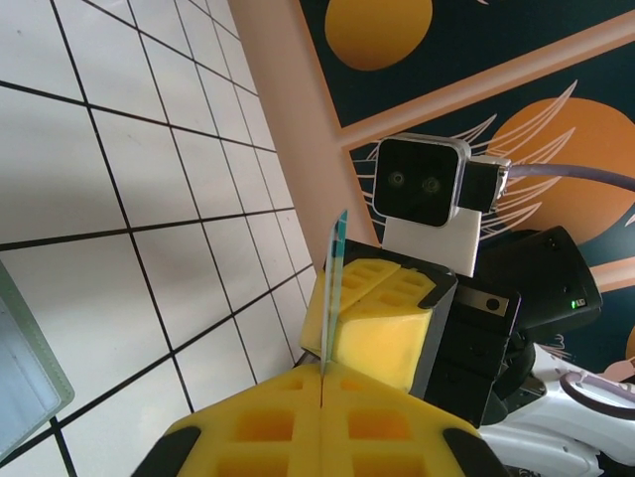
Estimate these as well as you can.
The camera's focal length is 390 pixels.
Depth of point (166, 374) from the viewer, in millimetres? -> 289 mm
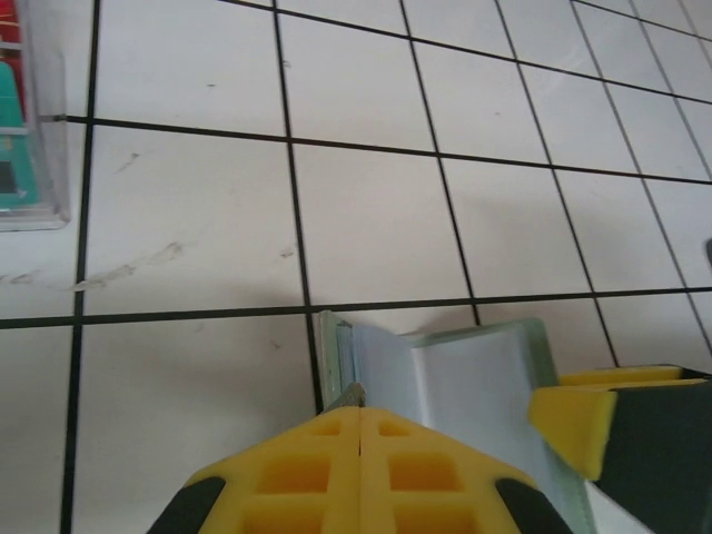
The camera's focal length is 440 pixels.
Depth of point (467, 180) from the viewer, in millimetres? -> 289 mm
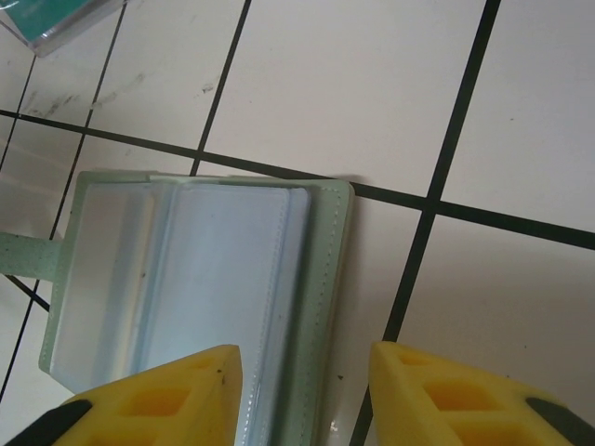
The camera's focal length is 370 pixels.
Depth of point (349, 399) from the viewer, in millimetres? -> 107 mm
